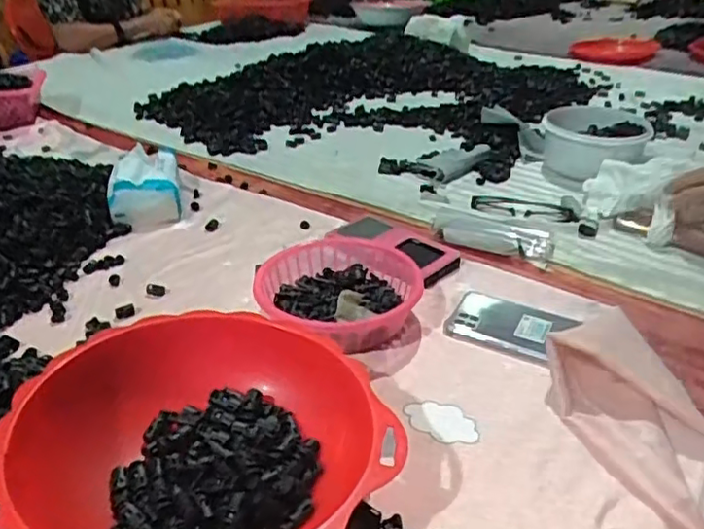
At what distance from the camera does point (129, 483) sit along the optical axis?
1.442ft

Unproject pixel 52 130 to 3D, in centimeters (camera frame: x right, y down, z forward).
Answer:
(-56.2, -25.1, 117.6)

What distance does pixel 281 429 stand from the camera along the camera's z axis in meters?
0.475

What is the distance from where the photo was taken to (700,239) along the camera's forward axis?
2.677 feet

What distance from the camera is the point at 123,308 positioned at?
2.193 feet

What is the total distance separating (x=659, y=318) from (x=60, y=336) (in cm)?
63.3

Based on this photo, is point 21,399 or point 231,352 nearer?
point 21,399

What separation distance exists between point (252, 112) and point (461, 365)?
2.677 feet

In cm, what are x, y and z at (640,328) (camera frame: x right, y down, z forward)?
(30.1, 6.7, 65.5)

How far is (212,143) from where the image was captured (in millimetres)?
1161

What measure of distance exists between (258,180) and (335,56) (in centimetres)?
54.6

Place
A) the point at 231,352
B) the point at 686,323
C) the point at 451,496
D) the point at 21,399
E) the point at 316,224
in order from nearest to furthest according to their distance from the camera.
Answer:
the point at 21,399, the point at 451,496, the point at 231,352, the point at 686,323, the point at 316,224

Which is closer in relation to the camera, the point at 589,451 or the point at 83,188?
the point at 589,451

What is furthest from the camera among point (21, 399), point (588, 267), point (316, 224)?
point (316, 224)

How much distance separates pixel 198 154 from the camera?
1.119 meters

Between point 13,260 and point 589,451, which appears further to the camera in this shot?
point 13,260

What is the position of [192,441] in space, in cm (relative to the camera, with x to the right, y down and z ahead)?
(-12.0, 13.3, 46.8)

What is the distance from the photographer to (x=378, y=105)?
1376 millimetres

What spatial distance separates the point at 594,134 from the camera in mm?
1025

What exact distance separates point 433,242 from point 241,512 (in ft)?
1.534

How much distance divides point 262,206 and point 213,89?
473 mm

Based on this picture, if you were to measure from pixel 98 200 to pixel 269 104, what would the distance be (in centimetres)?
50.5

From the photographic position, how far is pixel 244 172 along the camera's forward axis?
1051mm
